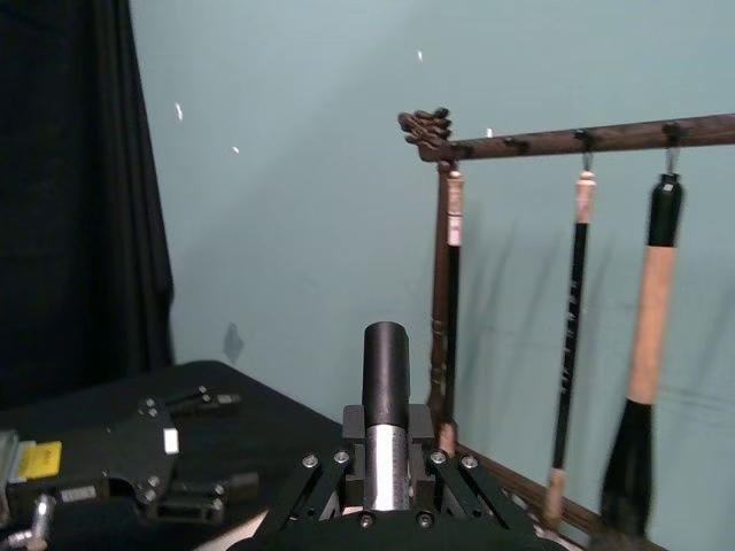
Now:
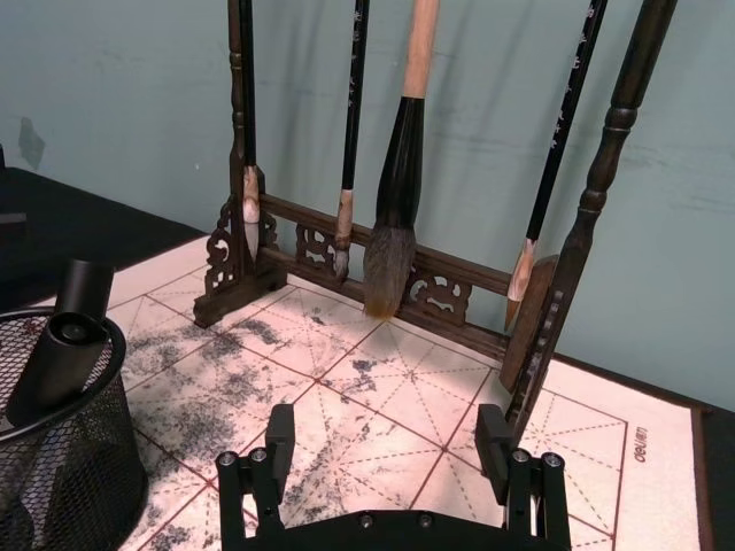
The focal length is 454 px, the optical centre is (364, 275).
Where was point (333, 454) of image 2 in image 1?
out of view
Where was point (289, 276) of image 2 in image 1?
hidden
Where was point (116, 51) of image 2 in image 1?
[313, 279]
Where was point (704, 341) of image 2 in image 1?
out of view
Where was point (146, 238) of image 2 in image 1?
[326, 449]
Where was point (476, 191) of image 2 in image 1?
[695, 448]
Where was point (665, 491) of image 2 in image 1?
out of view
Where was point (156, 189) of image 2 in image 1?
[334, 395]
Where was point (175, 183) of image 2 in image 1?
[352, 392]
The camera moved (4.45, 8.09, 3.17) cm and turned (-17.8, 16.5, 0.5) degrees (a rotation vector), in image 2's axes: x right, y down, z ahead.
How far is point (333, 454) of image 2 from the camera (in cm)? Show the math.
Same point in image 1: out of view, so can't triangulate
Estimated depth ≈ 27.4 cm
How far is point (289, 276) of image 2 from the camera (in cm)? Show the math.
Same point in image 1: hidden, so can't triangulate
Estimated depth ≈ 46.1 cm
